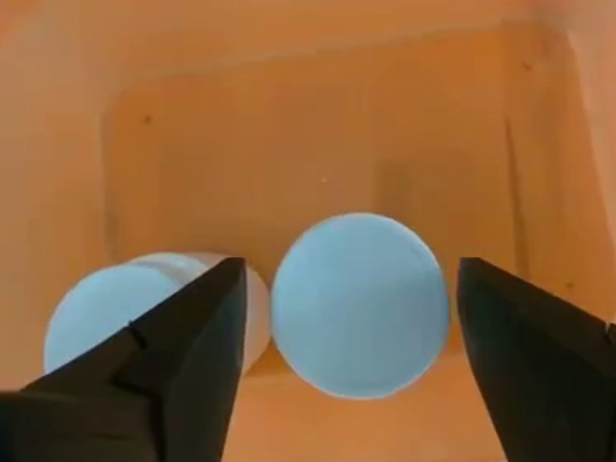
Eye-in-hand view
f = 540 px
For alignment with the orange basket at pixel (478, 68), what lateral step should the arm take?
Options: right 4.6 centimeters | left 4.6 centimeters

right 4.6 centimeters

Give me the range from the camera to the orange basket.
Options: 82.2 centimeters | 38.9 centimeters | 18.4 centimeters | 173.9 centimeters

18.4 centimeters

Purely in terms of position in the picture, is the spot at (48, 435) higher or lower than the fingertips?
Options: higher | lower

lower

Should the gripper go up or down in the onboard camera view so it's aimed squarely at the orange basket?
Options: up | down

up

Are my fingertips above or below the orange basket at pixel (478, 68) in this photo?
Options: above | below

below

